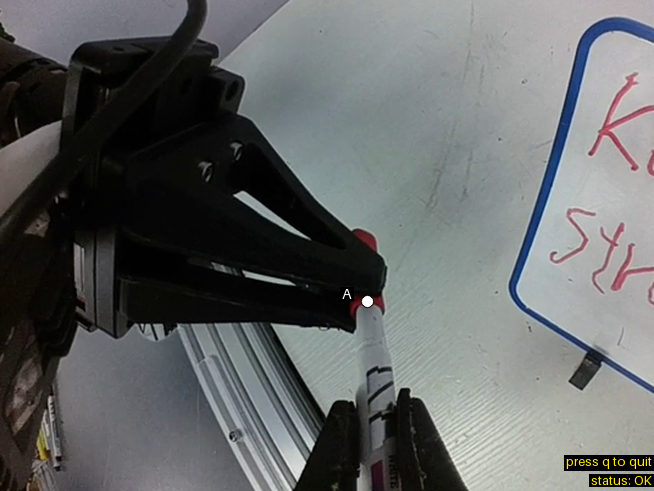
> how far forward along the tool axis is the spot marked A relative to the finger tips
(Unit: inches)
1.6 in
